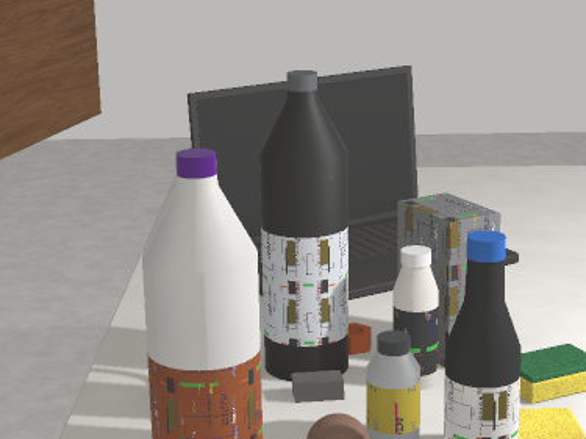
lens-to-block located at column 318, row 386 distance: 4.1 feet
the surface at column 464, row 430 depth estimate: 3.4 feet
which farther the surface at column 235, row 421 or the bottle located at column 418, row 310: the bottle located at column 418, row 310
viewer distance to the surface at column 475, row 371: 3.3 feet
